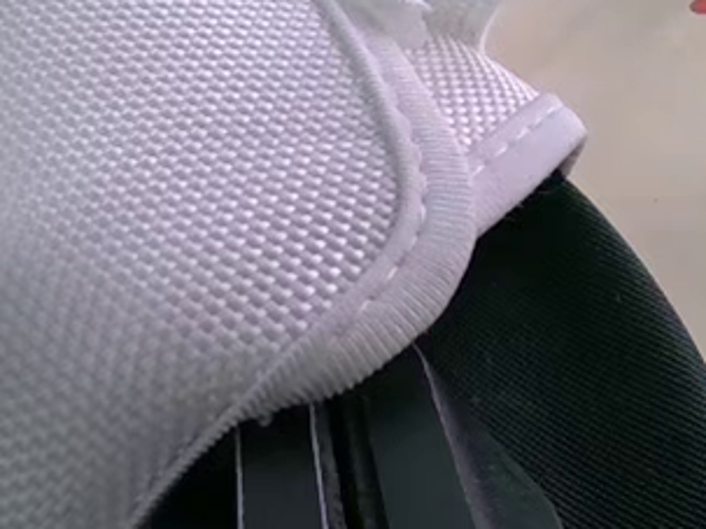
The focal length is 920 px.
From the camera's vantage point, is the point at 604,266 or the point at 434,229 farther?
the point at 604,266

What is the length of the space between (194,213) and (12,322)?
0.057ft

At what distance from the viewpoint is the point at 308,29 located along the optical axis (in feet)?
0.296

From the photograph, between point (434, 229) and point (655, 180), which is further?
point (655, 180)

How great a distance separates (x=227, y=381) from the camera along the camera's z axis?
0.068 meters

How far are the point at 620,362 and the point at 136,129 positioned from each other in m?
0.070

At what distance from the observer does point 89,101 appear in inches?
3.19

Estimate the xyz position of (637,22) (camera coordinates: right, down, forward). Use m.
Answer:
(0.050, -0.043, 0.169)

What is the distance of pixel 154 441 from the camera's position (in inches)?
2.67

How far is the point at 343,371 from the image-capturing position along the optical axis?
71 millimetres

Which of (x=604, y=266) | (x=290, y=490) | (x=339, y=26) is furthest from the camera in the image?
(x=604, y=266)

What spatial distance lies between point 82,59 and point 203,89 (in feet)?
0.039

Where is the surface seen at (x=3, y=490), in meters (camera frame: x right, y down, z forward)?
(-0.028, 0.018, 0.071)

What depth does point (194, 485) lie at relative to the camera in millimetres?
68

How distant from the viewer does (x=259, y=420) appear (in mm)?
70

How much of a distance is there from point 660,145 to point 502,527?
0.100 metres

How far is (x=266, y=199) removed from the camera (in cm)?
7.6

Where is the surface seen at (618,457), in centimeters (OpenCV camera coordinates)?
(3.1, 2.3, 11.1)

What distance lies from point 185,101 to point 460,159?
0.99 inches

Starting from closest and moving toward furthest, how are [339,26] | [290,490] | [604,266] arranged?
[290,490], [339,26], [604,266]

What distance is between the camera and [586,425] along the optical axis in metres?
0.113

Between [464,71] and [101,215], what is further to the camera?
[464,71]
